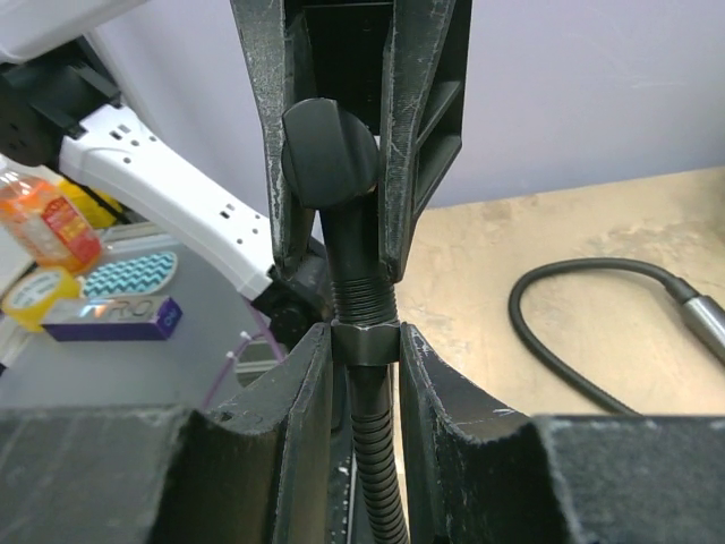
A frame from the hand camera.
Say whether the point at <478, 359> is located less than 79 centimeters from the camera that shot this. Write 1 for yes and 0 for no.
1
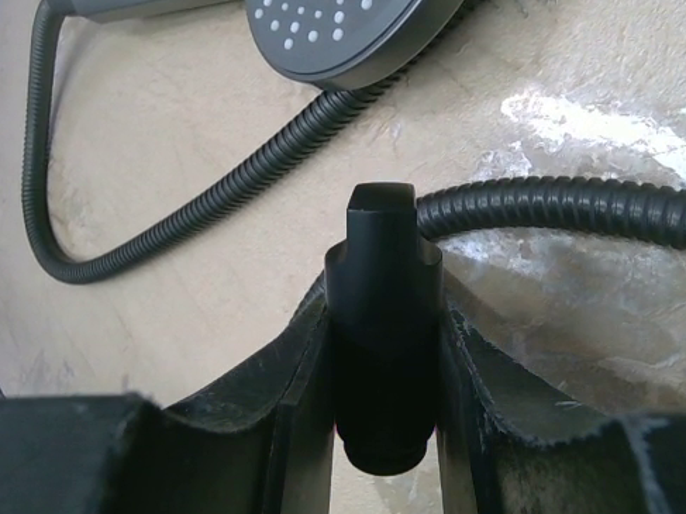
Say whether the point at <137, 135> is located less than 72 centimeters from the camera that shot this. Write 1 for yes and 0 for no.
1
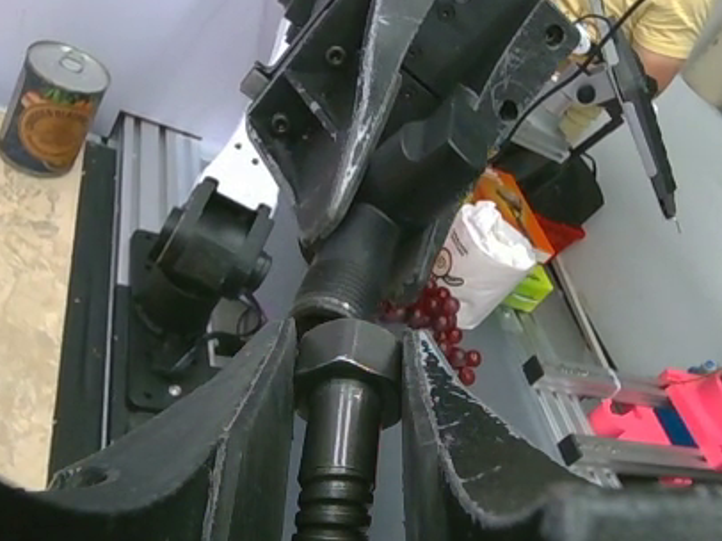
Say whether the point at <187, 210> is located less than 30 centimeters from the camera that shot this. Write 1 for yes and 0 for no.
0
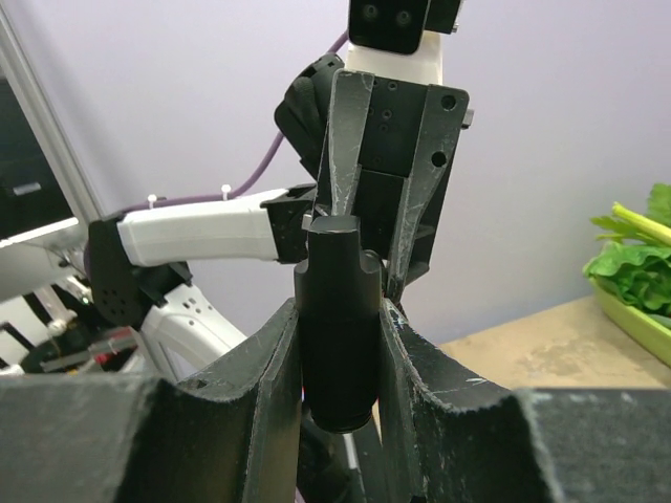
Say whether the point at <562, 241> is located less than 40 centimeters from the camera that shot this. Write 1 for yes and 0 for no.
0
